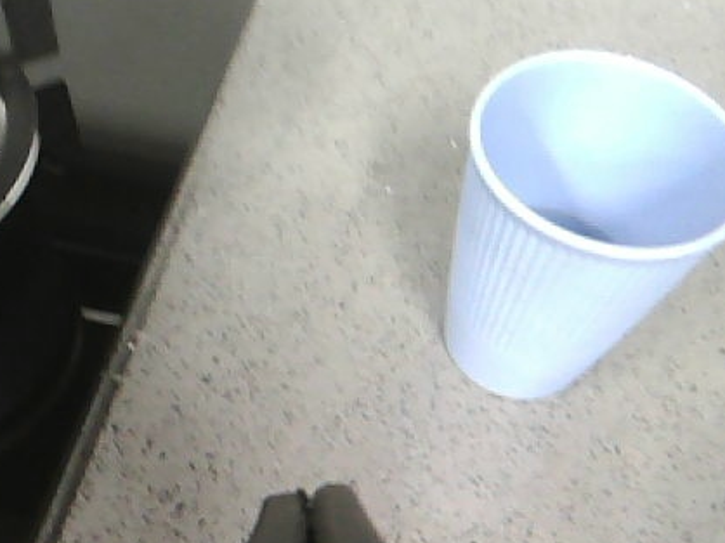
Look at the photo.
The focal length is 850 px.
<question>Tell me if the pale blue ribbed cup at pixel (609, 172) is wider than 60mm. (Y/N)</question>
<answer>Y</answer>
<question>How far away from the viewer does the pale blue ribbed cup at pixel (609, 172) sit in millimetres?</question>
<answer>295</answer>
